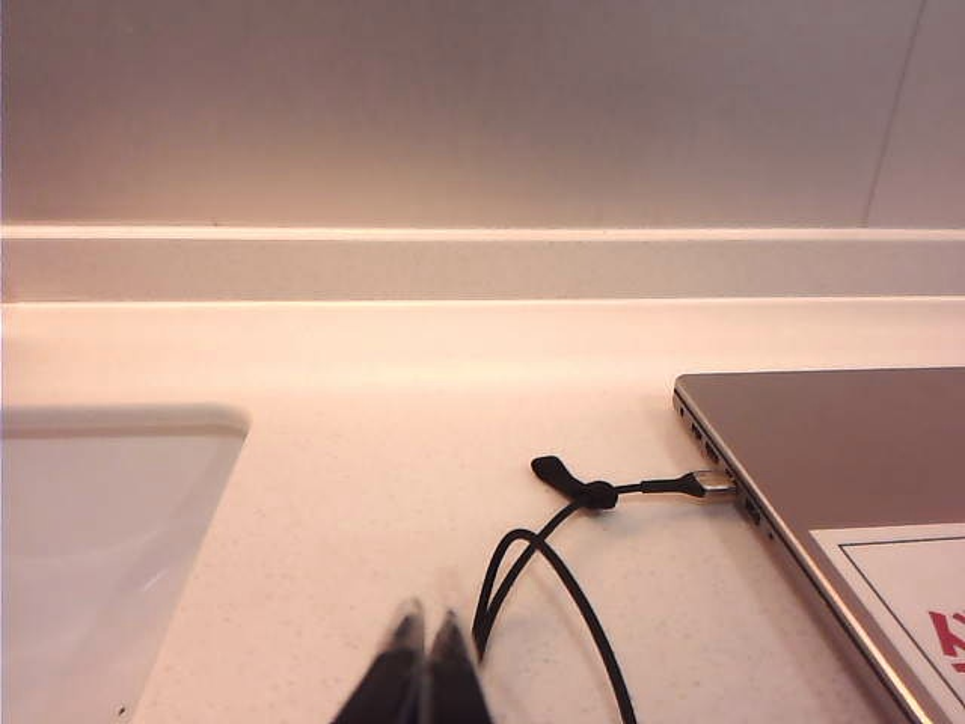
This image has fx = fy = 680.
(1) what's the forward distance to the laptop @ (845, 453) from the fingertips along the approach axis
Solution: 18.9 centimeters
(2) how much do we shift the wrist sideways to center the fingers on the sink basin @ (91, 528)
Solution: 16.1 centimeters to the left
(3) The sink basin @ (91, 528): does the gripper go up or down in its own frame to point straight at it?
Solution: down
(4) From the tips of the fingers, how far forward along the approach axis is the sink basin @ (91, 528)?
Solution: 15.2 centimeters
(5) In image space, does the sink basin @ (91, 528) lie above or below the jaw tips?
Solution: above
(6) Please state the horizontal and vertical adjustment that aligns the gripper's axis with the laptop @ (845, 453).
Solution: 16.5 centimeters to the right, 10.6 centimeters down
